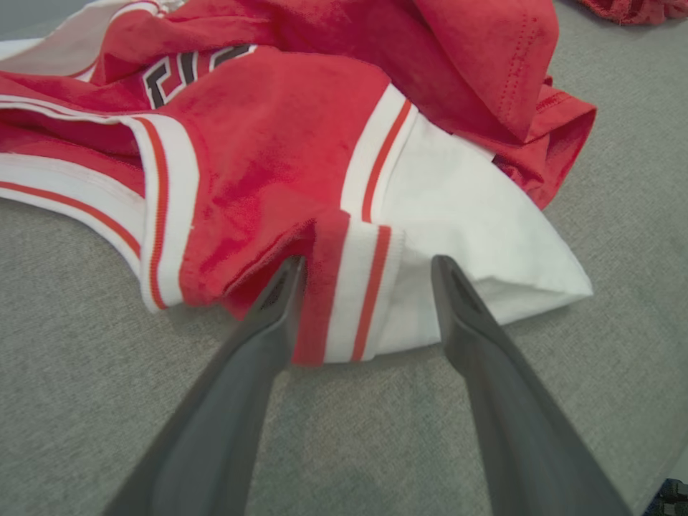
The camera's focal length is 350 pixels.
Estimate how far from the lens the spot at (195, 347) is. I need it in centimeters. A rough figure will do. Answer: Maybe 14 centimeters.
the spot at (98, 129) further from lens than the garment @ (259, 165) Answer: yes
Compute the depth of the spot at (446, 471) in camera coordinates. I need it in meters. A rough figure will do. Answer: I'd say 0.13 meters.
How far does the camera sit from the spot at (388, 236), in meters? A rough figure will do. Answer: That's 0.10 meters.
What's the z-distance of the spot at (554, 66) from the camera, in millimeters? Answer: 250 millimeters, roughly.
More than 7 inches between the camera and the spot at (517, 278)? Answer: no
